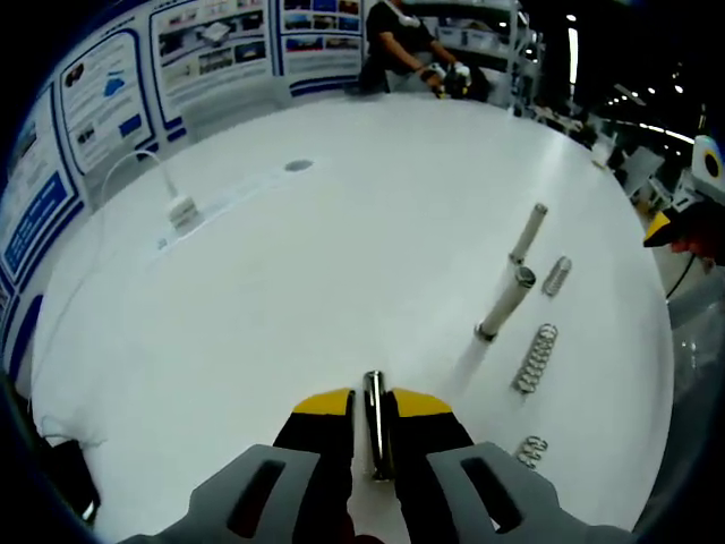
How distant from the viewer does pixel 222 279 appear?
0.173 m

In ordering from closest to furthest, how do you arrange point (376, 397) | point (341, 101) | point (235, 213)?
point (376, 397)
point (235, 213)
point (341, 101)

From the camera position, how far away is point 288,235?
206 millimetres

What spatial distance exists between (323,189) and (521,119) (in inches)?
51.14

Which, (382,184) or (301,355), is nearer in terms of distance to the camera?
(301,355)

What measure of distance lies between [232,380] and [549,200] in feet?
1.393

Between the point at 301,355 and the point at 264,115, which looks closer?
the point at 301,355

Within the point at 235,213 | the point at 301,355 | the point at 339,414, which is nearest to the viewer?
the point at 339,414

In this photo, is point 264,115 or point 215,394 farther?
point 264,115

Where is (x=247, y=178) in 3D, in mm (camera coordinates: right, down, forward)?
(-171, -142, 294)

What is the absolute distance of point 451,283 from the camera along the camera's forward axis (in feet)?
0.556

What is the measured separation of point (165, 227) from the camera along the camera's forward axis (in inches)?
9.09

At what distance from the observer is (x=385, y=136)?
397 millimetres

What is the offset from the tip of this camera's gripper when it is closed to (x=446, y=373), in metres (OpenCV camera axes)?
(0.043, -0.003, 0.011)

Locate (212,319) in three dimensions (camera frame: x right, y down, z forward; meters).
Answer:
(-0.113, 0.030, 0.149)

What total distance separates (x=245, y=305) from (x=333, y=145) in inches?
12.64

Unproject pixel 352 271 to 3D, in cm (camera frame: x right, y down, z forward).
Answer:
(-1.0, -0.5, 17.8)

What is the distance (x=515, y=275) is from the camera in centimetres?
10.1

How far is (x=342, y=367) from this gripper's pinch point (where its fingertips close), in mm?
24

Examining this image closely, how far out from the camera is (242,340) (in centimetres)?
14.0

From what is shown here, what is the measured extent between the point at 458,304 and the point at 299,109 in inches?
34.03

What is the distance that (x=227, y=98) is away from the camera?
1.786 feet

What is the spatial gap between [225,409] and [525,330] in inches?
7.99

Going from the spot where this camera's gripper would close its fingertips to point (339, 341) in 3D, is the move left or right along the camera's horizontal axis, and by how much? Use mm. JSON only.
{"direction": "left", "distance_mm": 20}

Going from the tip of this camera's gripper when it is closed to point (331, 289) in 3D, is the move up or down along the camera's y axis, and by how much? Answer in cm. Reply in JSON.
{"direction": "up", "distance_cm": 5.0}

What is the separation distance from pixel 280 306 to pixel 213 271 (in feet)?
0.267

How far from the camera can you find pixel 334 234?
8.11 inches
